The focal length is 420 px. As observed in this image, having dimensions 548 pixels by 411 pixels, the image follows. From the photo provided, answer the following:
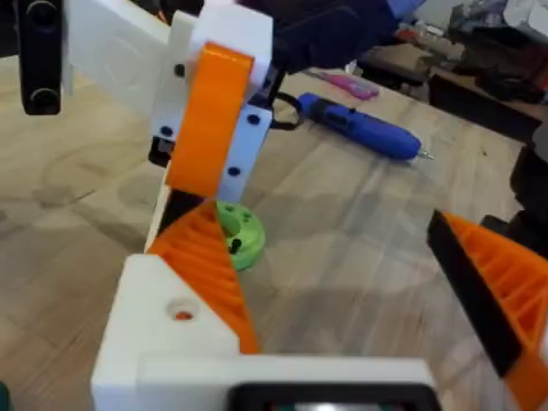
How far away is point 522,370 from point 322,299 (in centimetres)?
27.3

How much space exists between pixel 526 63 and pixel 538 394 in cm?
213.0

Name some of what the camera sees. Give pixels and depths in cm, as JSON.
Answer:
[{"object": "bright blue pen-shaped screwdriver", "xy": [360, 123], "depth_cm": 65.5}]

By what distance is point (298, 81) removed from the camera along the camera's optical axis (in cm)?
83.5

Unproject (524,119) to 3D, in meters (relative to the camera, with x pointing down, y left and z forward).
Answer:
(-0.328, -0.949, 1.679)

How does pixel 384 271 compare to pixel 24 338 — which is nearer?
pixel 24 338

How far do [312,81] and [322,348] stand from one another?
633mm

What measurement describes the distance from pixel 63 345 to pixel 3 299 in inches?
2.39

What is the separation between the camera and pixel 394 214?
0.538 m

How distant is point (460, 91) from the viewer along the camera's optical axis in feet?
5.723

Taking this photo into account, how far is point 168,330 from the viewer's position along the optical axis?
0.096 m

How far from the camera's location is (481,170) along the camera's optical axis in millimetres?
722

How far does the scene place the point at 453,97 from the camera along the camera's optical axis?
173.6cm

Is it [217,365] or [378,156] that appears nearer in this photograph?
[217,365]

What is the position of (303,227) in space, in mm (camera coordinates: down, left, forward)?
(25, -31, 462)

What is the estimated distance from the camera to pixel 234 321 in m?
0.105

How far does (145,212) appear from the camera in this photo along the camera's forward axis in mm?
407

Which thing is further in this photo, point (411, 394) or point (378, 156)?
point (378, 156)
